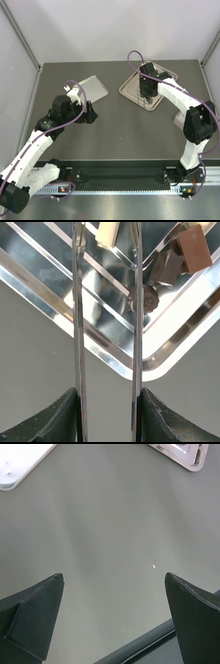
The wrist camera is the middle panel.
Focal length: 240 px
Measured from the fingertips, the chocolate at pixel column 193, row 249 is 0.147 m away.
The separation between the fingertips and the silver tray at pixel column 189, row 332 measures 0.131 m.
